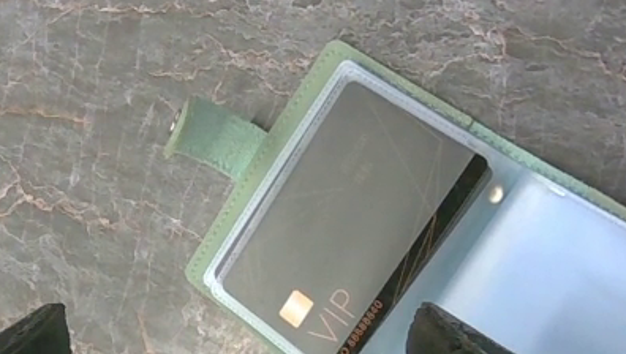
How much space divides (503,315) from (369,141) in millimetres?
69

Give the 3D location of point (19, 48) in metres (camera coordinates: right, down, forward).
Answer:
(-0.132, -0.058, 0.302)

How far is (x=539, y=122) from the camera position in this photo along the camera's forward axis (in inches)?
8.81

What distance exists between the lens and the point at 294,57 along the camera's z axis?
25.5 centimetres

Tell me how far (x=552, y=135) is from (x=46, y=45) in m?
0.210

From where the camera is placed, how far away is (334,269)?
22.8 cm

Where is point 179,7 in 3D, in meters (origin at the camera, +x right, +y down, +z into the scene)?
(-0.054, -0.067, 0.275)

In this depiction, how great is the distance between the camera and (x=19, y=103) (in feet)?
0.980

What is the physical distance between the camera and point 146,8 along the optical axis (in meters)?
0.280

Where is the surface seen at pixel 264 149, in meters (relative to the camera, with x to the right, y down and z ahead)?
(-0.018, -0.010, 0.251)

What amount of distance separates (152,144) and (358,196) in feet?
0.303

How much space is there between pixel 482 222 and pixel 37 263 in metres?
0.187

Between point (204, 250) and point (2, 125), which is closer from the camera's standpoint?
point (204, 250)

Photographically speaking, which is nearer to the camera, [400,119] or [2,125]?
[400,119]

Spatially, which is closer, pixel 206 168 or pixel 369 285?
pixel 369 285

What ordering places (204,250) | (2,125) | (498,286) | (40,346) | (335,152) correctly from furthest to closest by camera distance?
(2,125)
(204,250)
(335,152)
(498,286)
(40,346)

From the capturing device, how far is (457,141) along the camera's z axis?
0.221 m

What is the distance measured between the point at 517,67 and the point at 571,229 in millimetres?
56

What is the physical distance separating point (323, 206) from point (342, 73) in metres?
0.045

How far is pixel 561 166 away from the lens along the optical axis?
0.220 meters

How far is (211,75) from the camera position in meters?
0.266

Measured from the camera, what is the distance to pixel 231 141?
0.821 ft

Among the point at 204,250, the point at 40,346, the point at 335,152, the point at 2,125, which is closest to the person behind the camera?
the point at 40,346
